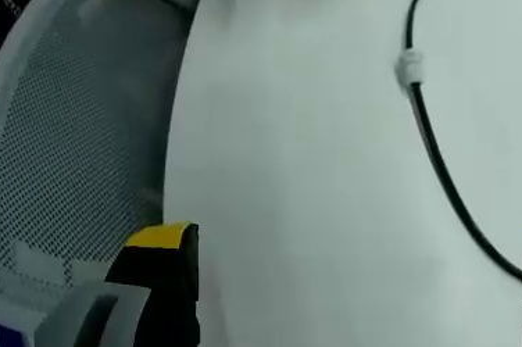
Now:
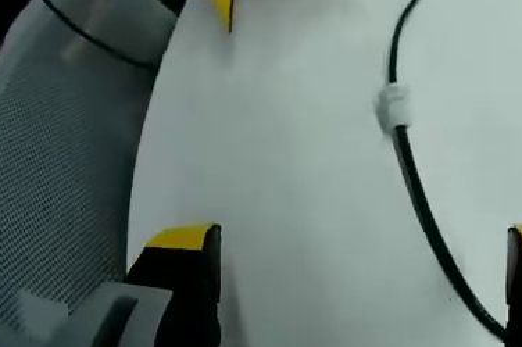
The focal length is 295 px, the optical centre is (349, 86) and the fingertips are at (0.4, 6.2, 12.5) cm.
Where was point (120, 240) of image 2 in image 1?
[151, 196]
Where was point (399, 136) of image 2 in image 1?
[414, 92]
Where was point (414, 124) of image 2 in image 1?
[426, 81]
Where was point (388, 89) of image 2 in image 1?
[405, 54]
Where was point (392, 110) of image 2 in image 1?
[409, 69]
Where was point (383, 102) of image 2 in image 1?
[402, 63]
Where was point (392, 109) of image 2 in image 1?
[409, 69]
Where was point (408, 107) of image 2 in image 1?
[422, 68]
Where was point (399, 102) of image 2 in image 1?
[415, 64]
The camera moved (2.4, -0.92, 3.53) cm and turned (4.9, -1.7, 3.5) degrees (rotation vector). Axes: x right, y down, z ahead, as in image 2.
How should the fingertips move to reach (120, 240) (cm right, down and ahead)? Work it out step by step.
In image 1: (151, 196)
Lens distortion: too large to triangulate
Depth by eye ≈ 16.8 cm
Right of the camera ≈ -19.7 cm
Down from the camera ≈ 13.2 cm
Offset = (right, down, depth) − fingertips = (-19.7, 13.2, 16.8) − (0.4, 6.2, 12.5) = (-20.1, 7.0, 4.3) cm
Would closing now pinch that exact spot? no
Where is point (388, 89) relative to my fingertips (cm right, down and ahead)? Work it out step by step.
In image 1: (405, 54)
Lens distortion: small
Without the rotation = (405, 54) rotated by (-4.9, 1.7, -3.5) degrees = (412, 76)
Disparity in x = 412 − 388 = 24 px
Pixels from centre = 412 − 349 = 63 px
Depth = (focal length × move right − pixels from centre × move ahead) / disparity = (295 × 2.4 − 63 × 3.53) / 24 = (708 − 222.39) / 24 = 485.61 / 24 = 20.2 cm
Right of the camera = (x − centre x) × depth / focal length = (388 − 349) × 20.2 / 295 = 2.7 cm
Down from the camera = (y − centre y) × depth / focal length = (89 − 86) × 20.2 / 295 = 0.2 cm
Offset = (right, down, depth) − fingertips = (2.7, 0.2, 20.2) − (0.4, 6.2, 12.5) = (2.3, -6.0, 7.7) cm
Would closing now pinch that exact spot? no
